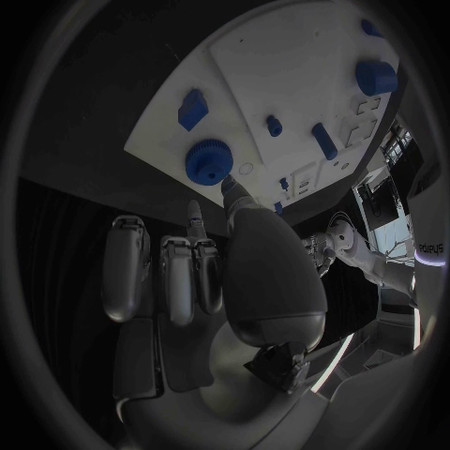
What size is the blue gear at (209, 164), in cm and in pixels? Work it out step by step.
Real size ≈ 4.9 cm
Edge pixels: (209, 140), (209, 185)
Size in the image = 185 - 140 = 45 px
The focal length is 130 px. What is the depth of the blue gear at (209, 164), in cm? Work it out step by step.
Distance from the camera = focal length · real size / size in the image = 130 · 4.9 / 45 = 14.2 cm
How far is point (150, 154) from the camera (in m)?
0.123
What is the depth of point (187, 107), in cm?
7.8
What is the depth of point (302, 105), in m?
0.090
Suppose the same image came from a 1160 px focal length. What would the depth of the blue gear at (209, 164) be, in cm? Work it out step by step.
Distance from the camera = focal length · real size / size in the image = 1160 · 4.9 / 45 = 126.3 cm
